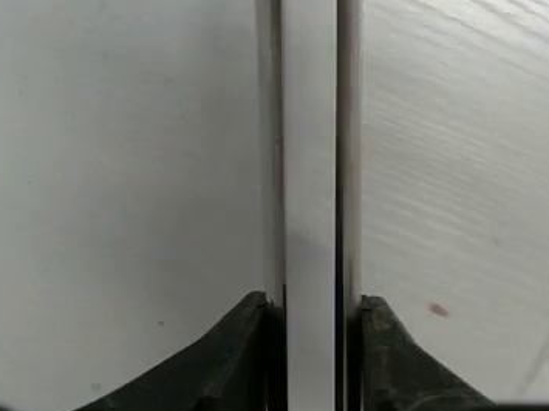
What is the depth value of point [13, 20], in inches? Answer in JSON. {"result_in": 7.0}
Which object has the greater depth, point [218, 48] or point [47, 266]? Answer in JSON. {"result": "point [47, 266]"}
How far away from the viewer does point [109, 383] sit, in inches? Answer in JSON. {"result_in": 8.5}
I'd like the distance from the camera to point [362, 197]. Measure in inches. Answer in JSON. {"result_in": 7.3}
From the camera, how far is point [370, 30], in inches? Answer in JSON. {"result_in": 6.7}
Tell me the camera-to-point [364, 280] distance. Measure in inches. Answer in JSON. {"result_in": 7.7}
